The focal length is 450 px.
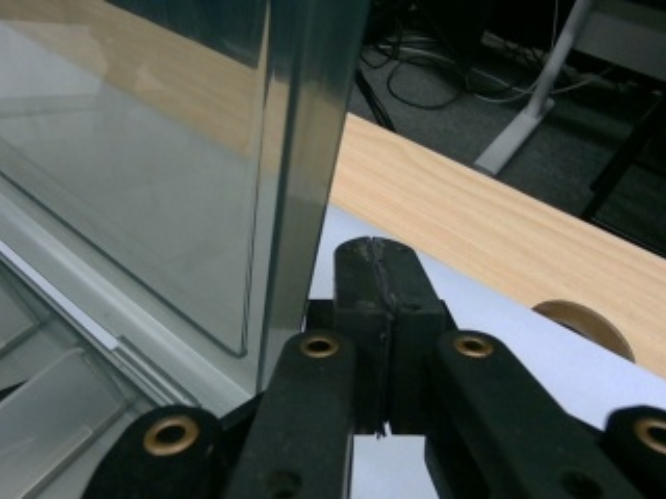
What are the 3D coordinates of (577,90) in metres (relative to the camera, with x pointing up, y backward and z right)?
(0.570, -1.612, 0.876)

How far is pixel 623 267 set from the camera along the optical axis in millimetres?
236

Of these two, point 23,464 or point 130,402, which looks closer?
point 23,464

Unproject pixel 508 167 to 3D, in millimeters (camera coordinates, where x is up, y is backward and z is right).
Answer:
(238, -1309, 509)

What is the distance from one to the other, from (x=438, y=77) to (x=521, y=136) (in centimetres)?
39.8

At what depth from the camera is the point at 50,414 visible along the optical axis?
4.61 inches

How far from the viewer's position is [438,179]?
0.269m

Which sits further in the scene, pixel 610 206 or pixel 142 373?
pixel 610 206

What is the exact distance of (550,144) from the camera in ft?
4.589

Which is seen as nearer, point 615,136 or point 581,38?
point 581,38

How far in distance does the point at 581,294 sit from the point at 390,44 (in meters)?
1.673

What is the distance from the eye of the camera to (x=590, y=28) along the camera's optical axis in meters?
1.211

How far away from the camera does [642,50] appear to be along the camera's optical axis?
1.171m

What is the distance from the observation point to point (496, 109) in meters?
1.490

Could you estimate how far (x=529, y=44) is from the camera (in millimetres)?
1625

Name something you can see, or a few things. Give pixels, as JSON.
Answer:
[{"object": "upright transparent lid", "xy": [132, 156]}]

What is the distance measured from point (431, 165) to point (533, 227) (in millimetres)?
70

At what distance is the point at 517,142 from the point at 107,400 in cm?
140.5
